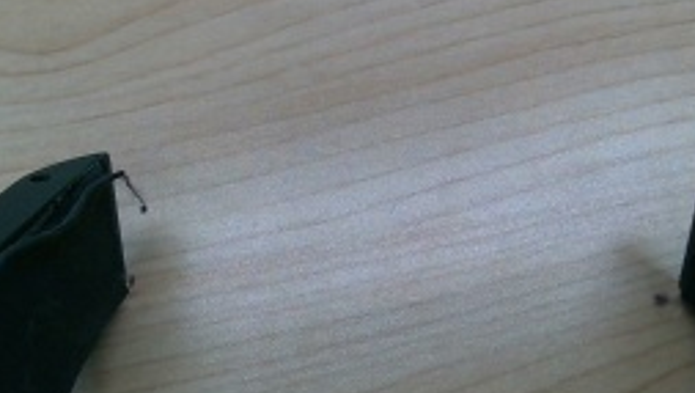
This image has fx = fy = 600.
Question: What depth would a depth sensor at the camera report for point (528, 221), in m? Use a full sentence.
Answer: Relative to the camera, point (528, 221) sits at a depth of 0.103 m.

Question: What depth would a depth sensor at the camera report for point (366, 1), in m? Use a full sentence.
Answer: Relative to the camera, point (366, 1) sits at a depth of 0.121 m.

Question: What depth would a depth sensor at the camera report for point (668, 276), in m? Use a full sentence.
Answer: Relative to the camera, point (668, 276) sits at a depth of 0.100 m.

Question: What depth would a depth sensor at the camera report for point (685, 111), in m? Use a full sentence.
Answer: Relative to the camera, point (685, 111) sits at a depth of 0.111 m.

